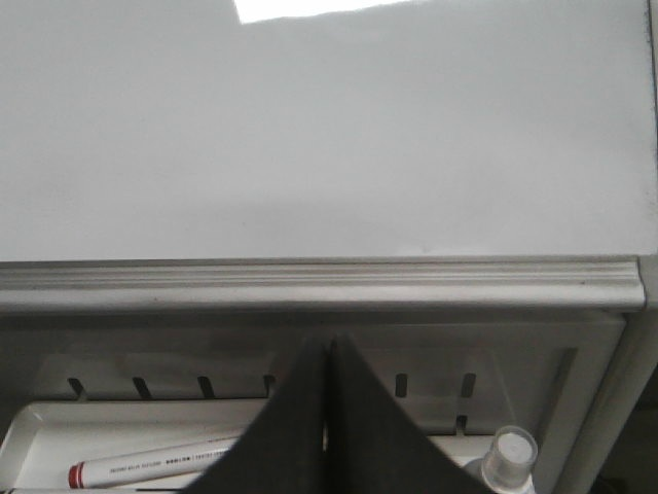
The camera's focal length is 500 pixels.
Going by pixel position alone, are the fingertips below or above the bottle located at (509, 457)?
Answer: above
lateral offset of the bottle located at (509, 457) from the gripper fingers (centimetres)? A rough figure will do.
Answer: 8cm to the right
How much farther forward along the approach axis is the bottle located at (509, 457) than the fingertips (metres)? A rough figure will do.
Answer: 0.08m
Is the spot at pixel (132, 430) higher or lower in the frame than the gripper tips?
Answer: lower
